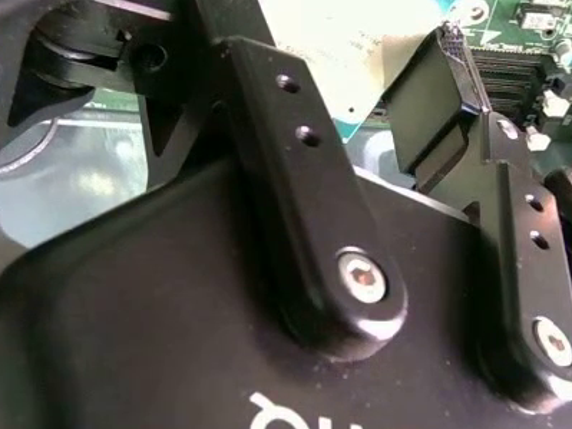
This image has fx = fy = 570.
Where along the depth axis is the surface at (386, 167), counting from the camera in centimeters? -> 25.5 cm.
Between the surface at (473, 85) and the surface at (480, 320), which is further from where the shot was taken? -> The surface at (473, 85).
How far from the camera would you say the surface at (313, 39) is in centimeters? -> 14.9 cm.
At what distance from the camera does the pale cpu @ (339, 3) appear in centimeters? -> 14.5 cm.
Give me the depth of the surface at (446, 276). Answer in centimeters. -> 9.0 cm.
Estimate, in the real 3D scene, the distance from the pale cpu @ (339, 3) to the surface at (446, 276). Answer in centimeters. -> 8.6 cm.
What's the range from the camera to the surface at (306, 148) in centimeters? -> 8.5 cm.
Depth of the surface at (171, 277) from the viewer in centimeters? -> 6.9 cm.
